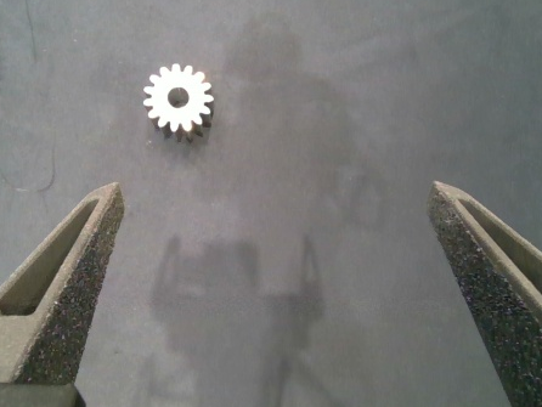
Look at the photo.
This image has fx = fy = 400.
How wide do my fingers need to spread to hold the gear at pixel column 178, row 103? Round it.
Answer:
5 cm.
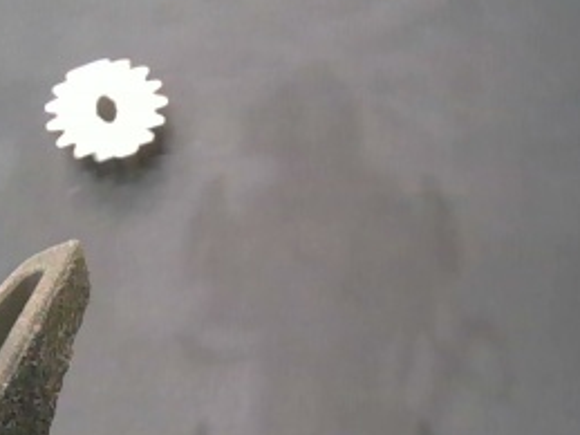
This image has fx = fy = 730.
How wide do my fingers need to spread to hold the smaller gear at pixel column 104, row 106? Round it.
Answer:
5 cm.
